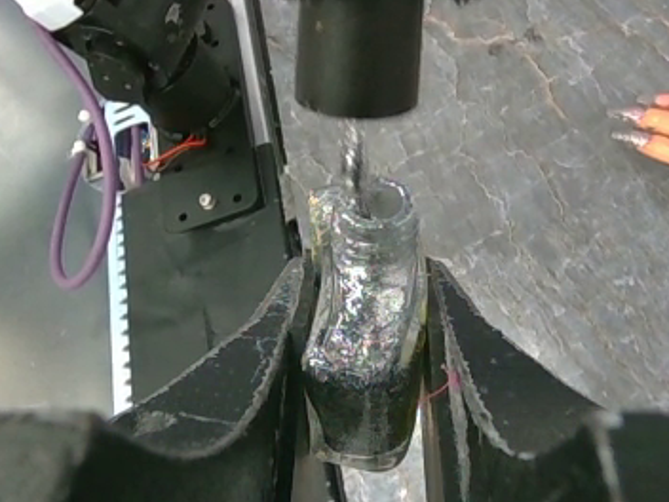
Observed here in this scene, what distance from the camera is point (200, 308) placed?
19.10 inches

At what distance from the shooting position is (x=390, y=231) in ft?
0.37

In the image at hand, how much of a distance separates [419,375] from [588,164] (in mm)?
378

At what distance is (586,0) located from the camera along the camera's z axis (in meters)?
0.48

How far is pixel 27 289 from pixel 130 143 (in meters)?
0.13

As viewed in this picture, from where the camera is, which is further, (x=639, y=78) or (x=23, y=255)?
(x=23, y=255)

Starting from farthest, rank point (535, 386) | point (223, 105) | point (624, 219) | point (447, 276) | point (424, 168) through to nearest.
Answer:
point (223, 105), point (424, 168), point (624, 219), point (447, 276), point (535, 386)

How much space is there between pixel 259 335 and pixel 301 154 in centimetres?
41.0

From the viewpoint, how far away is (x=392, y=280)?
0.364 ft

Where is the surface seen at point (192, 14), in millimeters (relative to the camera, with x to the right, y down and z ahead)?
(-86, -144, 445)

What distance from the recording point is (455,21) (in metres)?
0.51

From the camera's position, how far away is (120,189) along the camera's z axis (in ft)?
1.80

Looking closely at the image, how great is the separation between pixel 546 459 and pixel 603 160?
432mm

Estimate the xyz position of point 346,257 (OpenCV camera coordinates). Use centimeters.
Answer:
(0.2, 0.1, 11.3)

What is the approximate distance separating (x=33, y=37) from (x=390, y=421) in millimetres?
645

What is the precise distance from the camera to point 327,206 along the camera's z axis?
118 millimetres

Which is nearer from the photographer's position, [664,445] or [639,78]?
[664,445]

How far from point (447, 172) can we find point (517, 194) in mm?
48

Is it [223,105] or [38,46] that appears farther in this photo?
[38,46]

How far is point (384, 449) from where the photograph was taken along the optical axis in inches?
4.36

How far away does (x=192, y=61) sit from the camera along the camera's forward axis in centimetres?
48.2

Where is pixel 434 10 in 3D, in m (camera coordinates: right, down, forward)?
(0.072, -0.173, 0.517)

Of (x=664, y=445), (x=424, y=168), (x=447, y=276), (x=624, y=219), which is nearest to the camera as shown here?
(x=664, y=445)
